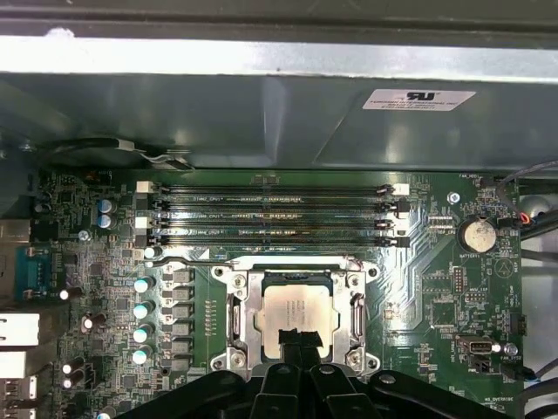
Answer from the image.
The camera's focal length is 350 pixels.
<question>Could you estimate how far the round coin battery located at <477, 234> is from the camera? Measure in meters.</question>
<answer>0.213 m</answer>
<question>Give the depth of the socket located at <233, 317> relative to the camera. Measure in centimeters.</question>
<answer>20.8 cm</answer>
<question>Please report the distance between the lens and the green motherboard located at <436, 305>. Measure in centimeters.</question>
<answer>21.7 cm</answer>
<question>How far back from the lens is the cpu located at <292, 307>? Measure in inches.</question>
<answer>8.1 in</answer>
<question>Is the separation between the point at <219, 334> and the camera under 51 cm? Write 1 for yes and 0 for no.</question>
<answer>1</answer>
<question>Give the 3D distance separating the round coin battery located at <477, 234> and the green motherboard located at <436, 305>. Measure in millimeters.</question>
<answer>51 mm</answer>
